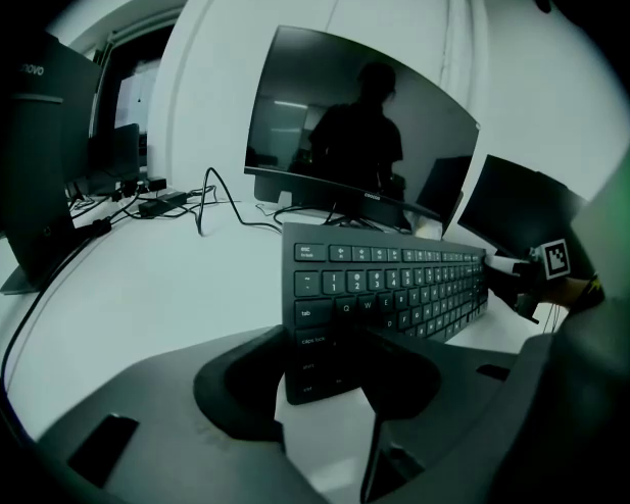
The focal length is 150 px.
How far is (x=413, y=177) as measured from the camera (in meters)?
0.34

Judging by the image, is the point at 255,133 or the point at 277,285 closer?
the point at 277,285

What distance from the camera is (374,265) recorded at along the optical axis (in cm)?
10.0

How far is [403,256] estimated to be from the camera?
4.11 inches

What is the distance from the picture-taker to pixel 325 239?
0.317 feet

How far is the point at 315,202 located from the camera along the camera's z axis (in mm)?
457

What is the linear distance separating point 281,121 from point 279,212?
22.2 cm

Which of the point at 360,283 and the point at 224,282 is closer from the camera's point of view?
the point at 360,283

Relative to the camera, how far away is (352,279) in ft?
0.32

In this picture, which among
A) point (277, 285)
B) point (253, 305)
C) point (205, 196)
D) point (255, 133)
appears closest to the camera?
point (253, 305)

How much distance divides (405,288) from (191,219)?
1.308ft

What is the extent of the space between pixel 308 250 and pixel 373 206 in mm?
462

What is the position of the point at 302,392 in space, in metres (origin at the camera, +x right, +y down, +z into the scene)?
(-0.009, 0.100, 0.087)

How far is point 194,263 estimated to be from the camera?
0.18 metres

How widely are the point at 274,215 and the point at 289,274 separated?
0.32 metres

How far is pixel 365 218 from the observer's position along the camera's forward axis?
510 millimetres

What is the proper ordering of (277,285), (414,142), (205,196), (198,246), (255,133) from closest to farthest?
(277,285)
(198,246)
(255,133)
(414,142)
(205,196)

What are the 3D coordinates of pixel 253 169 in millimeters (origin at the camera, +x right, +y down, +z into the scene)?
(-133, -179, 299)

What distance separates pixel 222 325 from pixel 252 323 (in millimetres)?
30

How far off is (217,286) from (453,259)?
0.26m

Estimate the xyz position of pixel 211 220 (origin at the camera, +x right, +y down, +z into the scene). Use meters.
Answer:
(-0.228, -0.069, 0.300)

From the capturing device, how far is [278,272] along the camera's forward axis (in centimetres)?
21.4

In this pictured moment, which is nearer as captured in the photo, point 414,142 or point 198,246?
point 198,246
